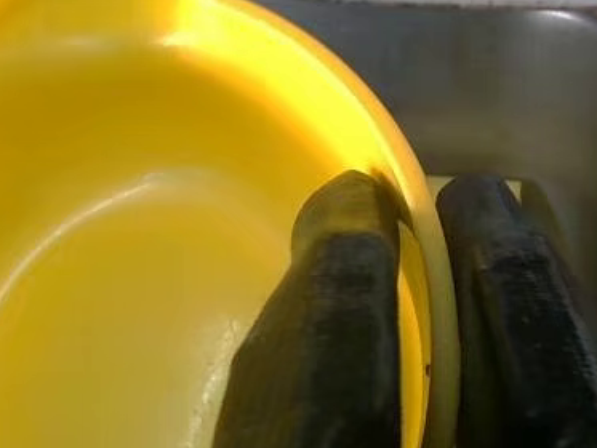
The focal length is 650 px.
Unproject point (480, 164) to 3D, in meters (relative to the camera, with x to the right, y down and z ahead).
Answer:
(0.102, -0.033, 0.352)

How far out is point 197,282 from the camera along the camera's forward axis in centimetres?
14.2

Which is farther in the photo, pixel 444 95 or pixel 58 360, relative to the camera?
pixel 444 95

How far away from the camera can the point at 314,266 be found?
69 millimetres

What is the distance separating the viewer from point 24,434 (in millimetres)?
148

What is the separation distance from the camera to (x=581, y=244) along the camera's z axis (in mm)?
310

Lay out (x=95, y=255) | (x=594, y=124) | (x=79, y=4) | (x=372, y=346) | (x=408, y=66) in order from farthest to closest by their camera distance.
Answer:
(x=408, y=66) → (x=594, y=124) → (x=95, y=255) → (x=79, y=4) → (x=372, y=346)

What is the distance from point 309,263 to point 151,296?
8.4 cm

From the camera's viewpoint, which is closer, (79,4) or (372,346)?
(372,346)

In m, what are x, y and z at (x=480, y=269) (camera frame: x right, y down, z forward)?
(0.020, 0.005, 0.070)

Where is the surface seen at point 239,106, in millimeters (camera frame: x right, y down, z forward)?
(-11, -23, 128)

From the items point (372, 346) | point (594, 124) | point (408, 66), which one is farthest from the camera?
point (408, 66)

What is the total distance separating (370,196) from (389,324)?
0.027 metres

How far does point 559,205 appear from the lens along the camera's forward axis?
1.083ft

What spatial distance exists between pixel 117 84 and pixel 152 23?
1.7 cm

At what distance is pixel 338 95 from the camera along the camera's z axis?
0.093 meters

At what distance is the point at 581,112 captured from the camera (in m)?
0.282

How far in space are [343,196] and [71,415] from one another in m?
0.092

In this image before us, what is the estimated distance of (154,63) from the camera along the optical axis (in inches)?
5.32

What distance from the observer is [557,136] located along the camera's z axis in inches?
12.03

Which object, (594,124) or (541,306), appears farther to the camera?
(594,124)

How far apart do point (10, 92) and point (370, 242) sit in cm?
10.4
